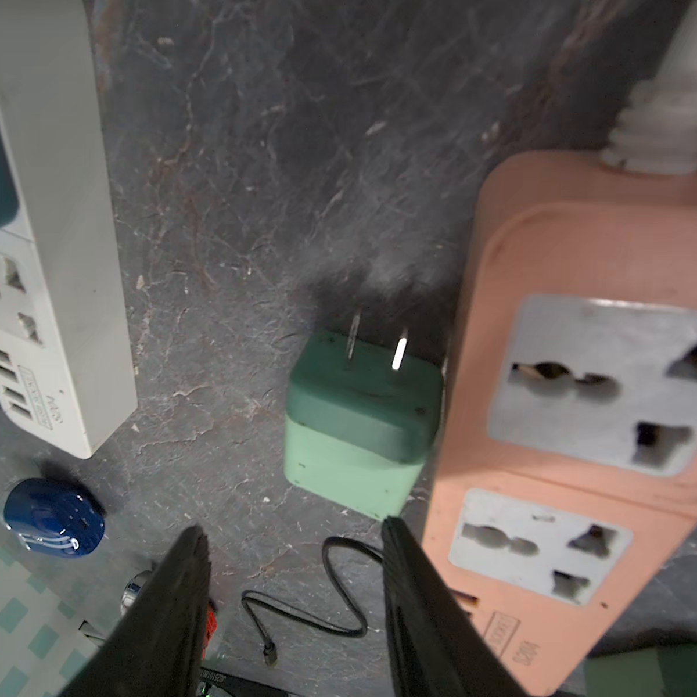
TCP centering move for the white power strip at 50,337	8.1 centimetres to the left, 3.0 centimetres up.
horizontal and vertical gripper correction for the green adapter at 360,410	1.7 centimetres to the right, 2.7 centimetres up.
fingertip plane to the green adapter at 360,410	2.1 centimetres.
